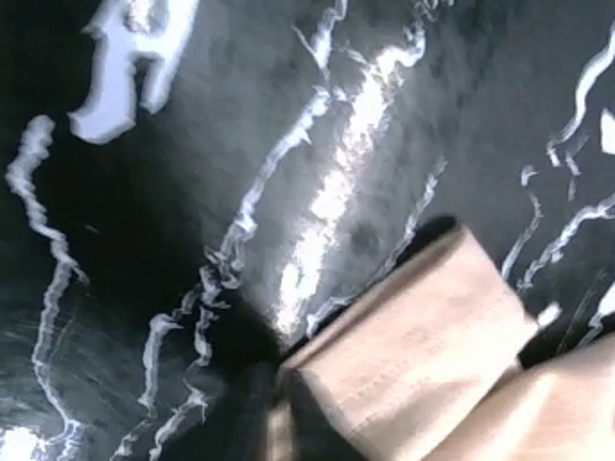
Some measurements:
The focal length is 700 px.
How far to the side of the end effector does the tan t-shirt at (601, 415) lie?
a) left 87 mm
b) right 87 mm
b)
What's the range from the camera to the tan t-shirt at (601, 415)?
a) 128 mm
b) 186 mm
b)
